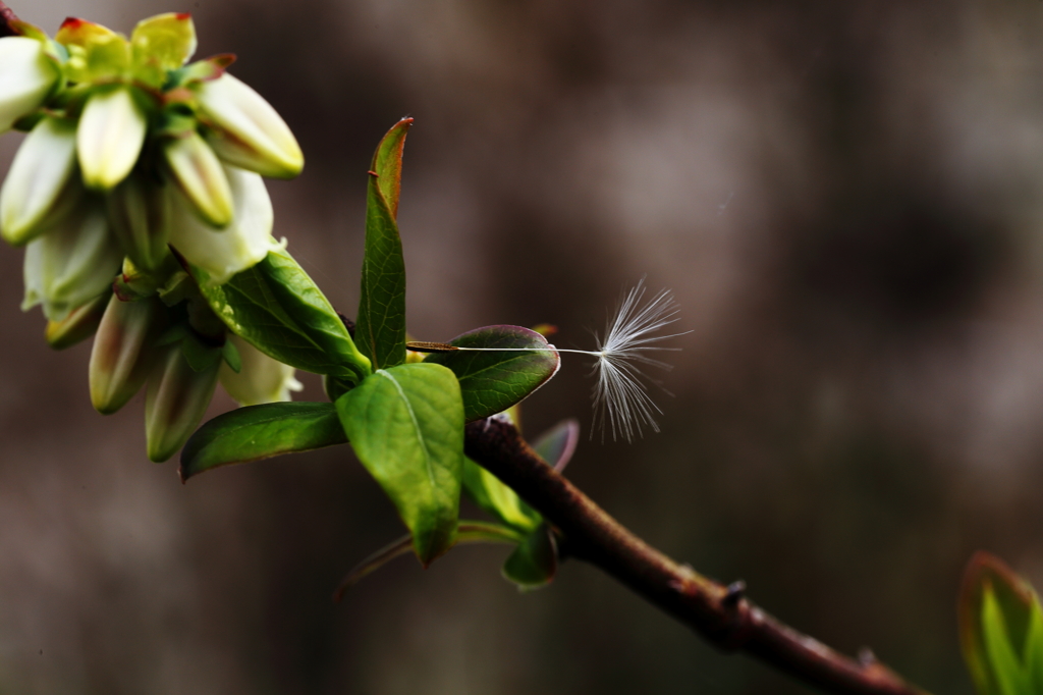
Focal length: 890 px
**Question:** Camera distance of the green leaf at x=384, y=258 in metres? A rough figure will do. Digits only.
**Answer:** 0.06

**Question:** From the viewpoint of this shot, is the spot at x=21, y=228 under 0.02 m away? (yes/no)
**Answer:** No

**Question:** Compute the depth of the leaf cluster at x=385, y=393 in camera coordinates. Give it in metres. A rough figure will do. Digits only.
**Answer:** 0.06

